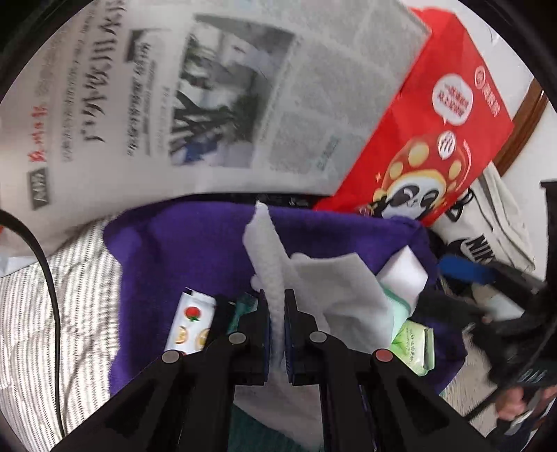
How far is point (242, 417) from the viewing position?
0.104 metres

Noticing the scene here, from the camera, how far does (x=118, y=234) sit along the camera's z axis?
0.120m

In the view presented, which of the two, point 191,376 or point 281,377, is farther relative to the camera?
point 281,377

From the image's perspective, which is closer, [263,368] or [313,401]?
[263,368]

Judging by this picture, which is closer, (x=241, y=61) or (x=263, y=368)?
(x=263, y=368)

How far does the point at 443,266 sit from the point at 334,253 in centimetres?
11.3

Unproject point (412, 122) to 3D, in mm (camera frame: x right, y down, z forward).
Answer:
(124, -108, 141)

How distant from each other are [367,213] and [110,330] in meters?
0.275

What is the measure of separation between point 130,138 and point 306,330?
14.0 cm

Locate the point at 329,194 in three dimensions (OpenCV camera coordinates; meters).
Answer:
(0.054, -0.046, 0.203)

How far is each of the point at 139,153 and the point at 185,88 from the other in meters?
0.048

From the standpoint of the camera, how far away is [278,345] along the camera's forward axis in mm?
97

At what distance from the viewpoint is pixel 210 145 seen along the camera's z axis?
0.127 m

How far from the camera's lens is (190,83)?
0.301ft

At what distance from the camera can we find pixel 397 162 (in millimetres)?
177

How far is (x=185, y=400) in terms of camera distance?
0.056 metres

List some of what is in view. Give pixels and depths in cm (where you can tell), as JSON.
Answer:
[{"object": "newspaper", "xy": [174, 97], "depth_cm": 9.4}, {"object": "purple fabric bin", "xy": [194, 243], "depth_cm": 15.4}, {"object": "fruit-print packet", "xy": [191, 323], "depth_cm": 13.1}, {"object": "white fuzzy cloth", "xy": [268, 250], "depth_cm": 11.9}, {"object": "black cable", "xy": [45, 260]}]

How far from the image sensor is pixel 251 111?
0.388 feet
